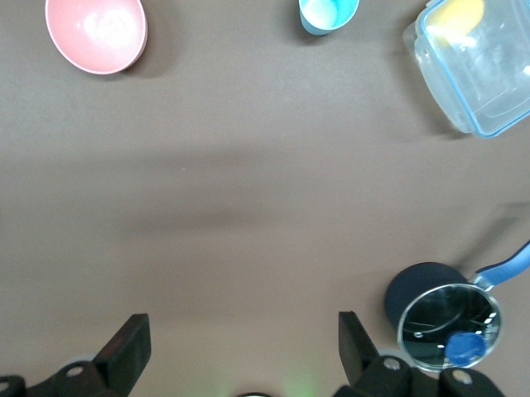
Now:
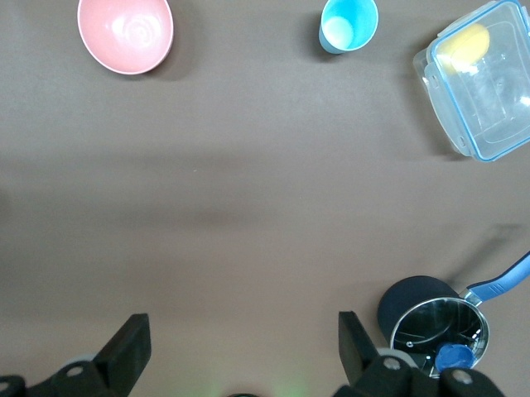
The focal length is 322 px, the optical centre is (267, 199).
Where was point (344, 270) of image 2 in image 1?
[346, 262]
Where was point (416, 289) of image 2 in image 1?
[422, 276]
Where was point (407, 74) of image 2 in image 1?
[398, 50]
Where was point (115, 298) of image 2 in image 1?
[115, 304]
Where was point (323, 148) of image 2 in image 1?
[314, 136]
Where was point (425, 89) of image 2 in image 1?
[417, 65]
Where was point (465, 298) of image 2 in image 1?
[475, 284]
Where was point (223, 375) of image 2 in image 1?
[230, 375]
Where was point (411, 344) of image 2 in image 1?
[419, 334]
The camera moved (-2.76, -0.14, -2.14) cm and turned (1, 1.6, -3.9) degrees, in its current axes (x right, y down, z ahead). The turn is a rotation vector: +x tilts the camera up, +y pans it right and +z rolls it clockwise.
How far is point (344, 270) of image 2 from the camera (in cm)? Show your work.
Match in image 1: (346, 262)
Lens distortion: small
Corrected for the turn = (346, 262) rotated by (-1, -1.6, 3.9) degrees = (332, 272)
Shift in x = 332 − 344 = -12 px
Pixels from centre = 332 − 267 = 65 px
Depth = (focal length × move right − pixels from centre × move ahead) ÷ shift = (322 × (-2.76) − 65 × (-2.14)) ÷ (-12) = (-888.72 − (-139.1)) ÷ (-12) = -749.62 ÷ (-12) = 62.5 cm
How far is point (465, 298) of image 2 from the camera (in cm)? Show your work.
Match in image 1: (475, 284)
Lens distortion: small
Corrected for the turn = (475, 284) rotated by (-1, -1.6, 3.9) degrees = (457, 302)
Shift in x = 457 − 465 = -8 px, too small to triangulate
Estimated depth ≈ 55.4 cm
